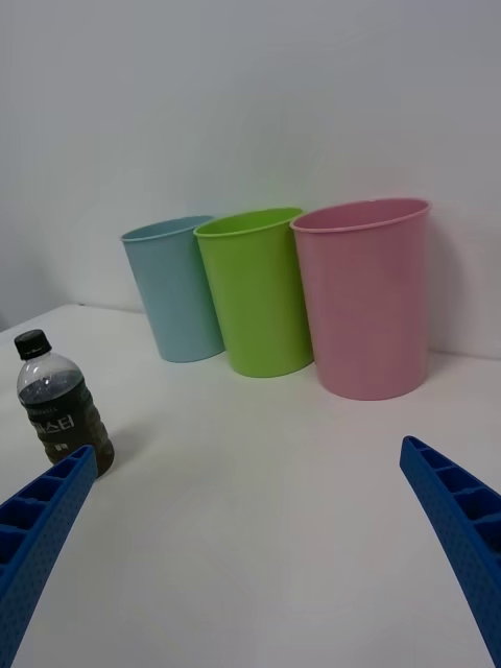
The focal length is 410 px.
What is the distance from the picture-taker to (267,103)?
590mm

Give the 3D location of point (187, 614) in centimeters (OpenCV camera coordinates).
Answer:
(-4.6, 21.6, 31.7)

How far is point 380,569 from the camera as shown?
1.055ft

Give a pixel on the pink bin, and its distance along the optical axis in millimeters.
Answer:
[367,296], 463 millimeters

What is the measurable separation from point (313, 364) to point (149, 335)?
0.39 meters

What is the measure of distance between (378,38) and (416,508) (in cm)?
51.8

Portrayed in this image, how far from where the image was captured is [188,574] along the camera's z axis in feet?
1.14

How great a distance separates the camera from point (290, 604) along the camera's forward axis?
30.9cm

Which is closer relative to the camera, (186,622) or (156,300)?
(186,622)

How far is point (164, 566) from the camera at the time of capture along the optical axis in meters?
0.36

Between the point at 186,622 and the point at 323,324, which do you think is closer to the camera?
the point at 186,622

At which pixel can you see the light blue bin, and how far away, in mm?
[176, 287], 659 mm

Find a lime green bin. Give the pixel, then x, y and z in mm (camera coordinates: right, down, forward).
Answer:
(260, 291), at (19, -62, 562)

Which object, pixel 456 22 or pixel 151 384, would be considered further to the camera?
pixel 151 384

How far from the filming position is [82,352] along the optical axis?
0.85 m

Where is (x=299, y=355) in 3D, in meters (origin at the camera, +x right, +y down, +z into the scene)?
(0.079, 0.027, 0.617)

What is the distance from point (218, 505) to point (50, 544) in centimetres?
32.9

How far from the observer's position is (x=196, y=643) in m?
0.30

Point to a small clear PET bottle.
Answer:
(61, 412)

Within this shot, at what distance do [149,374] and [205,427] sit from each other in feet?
0.68

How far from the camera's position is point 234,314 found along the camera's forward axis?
0.59 m
